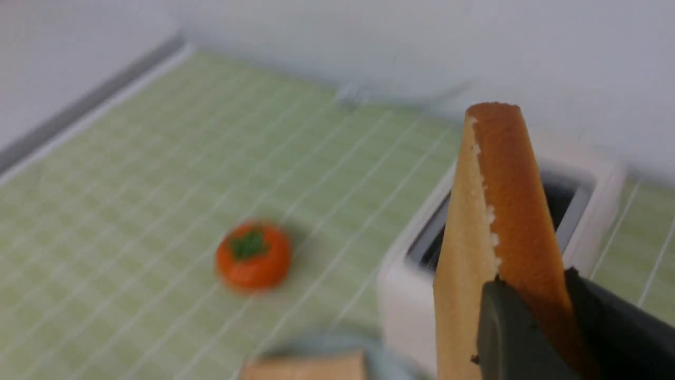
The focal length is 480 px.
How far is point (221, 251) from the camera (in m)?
0.533
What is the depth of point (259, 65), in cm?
90.2
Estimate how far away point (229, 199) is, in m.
0.659
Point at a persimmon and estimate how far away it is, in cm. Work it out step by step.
Position in the image: (254, 255)
Edge pixels: (216, 257), (291, 257)
Apparent span = 291 - 216 = 75 px
Actual span ≈ 8.3 cm
Distance = focal length * actual span / apparent span = 480 * 8.3 / 75 = 53.1 cm
